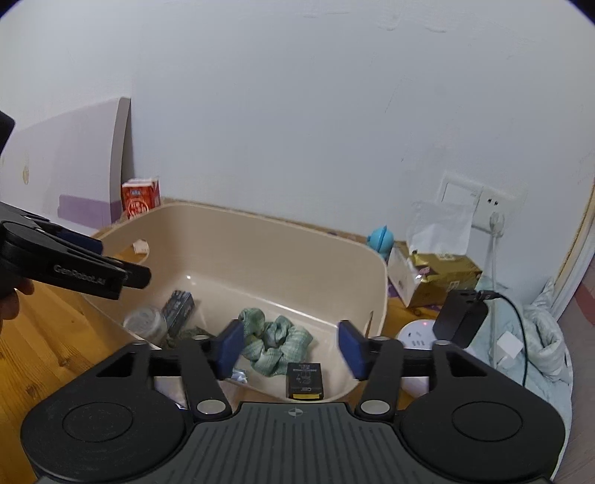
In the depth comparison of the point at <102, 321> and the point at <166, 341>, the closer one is the point at <102, 321>.
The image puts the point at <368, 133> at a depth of 18.4 in.
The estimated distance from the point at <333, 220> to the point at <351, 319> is 11.8 in.
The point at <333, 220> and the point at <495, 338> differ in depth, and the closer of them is the point at <495, 338>.
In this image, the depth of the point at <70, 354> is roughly 9.5 in.
